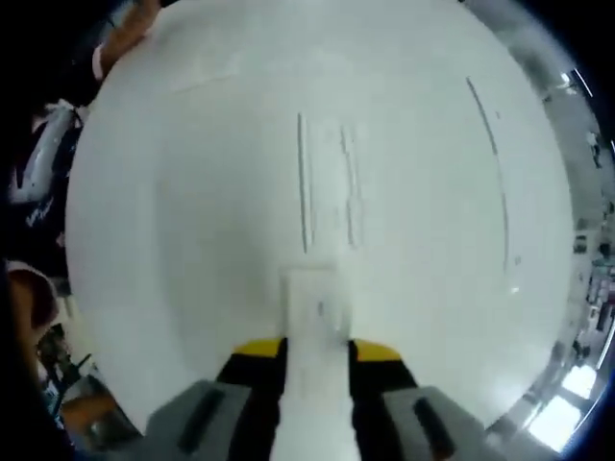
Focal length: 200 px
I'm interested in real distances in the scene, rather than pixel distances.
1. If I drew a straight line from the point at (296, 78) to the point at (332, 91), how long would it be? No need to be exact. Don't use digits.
three centimetres
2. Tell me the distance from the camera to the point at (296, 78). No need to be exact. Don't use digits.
thirteen centimetres
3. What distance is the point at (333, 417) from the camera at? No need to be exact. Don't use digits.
thirteen centimetres
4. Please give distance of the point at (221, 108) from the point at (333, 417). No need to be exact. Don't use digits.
twenty-eight centimetres
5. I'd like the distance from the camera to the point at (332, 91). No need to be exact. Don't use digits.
thirteen centimetres
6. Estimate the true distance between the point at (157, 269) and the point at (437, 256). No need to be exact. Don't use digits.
twenty-two centimetres
